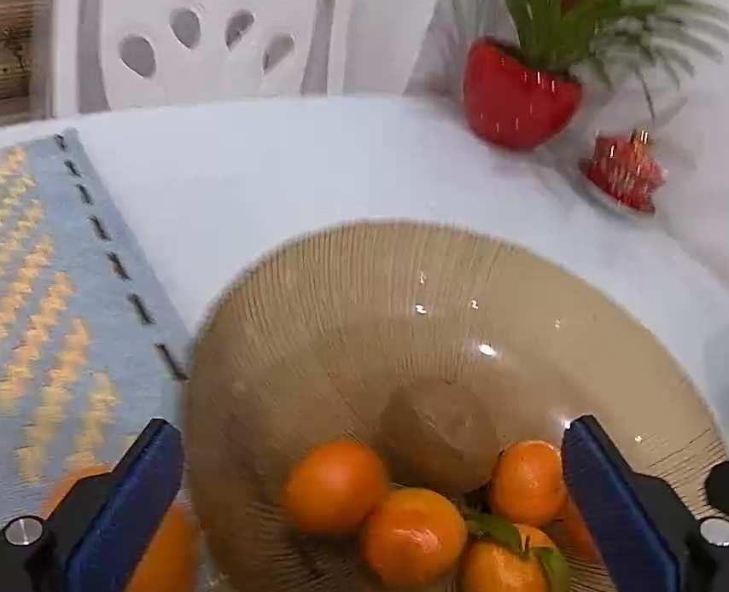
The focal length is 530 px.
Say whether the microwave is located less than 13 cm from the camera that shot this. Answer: not in this picture
